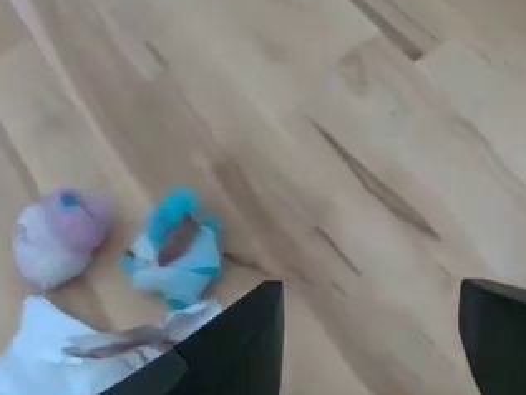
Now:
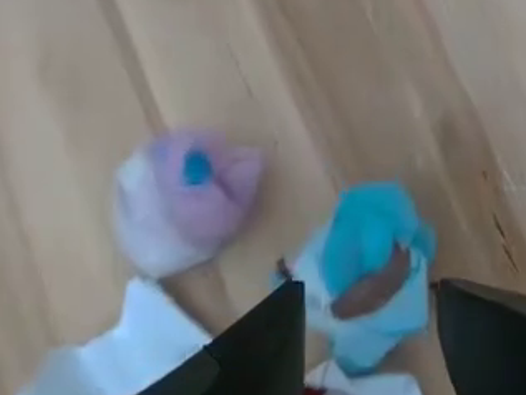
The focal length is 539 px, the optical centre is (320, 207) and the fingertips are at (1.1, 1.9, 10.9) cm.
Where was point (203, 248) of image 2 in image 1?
[77, 253]
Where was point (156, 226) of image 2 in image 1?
[46, 240]
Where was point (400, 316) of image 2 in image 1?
[200, 258]
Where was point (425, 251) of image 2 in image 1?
[213, 229]
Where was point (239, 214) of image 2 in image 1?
[99, 233]
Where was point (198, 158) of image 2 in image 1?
[69, 195]
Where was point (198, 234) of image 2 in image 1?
[74, 240]
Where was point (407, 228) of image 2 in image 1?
[192, 205]
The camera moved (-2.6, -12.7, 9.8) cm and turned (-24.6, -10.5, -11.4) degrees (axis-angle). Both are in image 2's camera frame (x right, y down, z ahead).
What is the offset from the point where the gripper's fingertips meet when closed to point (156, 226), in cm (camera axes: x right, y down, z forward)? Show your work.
Same point in image 1: (46, 240)
Lens distortion: small
Without the rotation = (46, 240) rotated by (24.6, 10.5, 11.4) degrees = (166, -41)
Disparity in y = -41 - 226 = -267 px
Pixels from centre = -41 - 207 = -248 px
Depth = (focal length * move down - pixels from centre * move ahead) / disparity = (539 * (-12.7) - (-248) * 9.8) / (-267) = (-6845.3 - (-2430.4)) / (-267) = -4414.9 / (-267) = 16.5 cm
Right of the camera = (x - centre x) * depth / focal length = (156 - 320) * 16.5 / 539 = -5.0 cm
Down from the camera = (y - centre y) * depth / focal length = (226 - 207) * 16.5 / 539 = 0.6 cm
From the fingertips = (right, down, depth) - fingertips = (-5.0, 0.6, 16.5) - (1.1, 1.9, 10.9) = (-6.1, -1.3, 5.6) cm
Is that point where the fingertips would close? no
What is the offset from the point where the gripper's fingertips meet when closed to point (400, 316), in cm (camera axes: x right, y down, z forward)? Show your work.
Same point in image 1: (200, 258)
Lens distortion: small
Without the rotation = (200, 258) rotated by (24.6, 10.5, 11.4) degrees = (313, 6)
Disparity in y = 6 - 316 = -310 px
Pixels from centre = 6 - 207 = -201 px
Depth = (focal length * move down - pixels from centre * move ahead) / disparity = (539 * (-12.7) - (-201) * 9.8) / (-310) = (-6845.3 - (-1969.8)) / (-310) = -4875.5 / (-310) = 15.7 cm
Right of the camera = (x - centre x) * depth / focal length = (400 - 320) * 15.7 / 539 = 2.3 cm
Down from the camera = (y - centre y) * depth / focal length = (316 - 207) * 15.7 / 539 = 3.2 cm
From the fingertips = (right, down, depth) - fingertips = (2.3, 3.2, 15.7) - (1.1, 1.9, 10.9) = (1.2, 1.3, 4.8) cm
Is that point where the fingertips would close? no
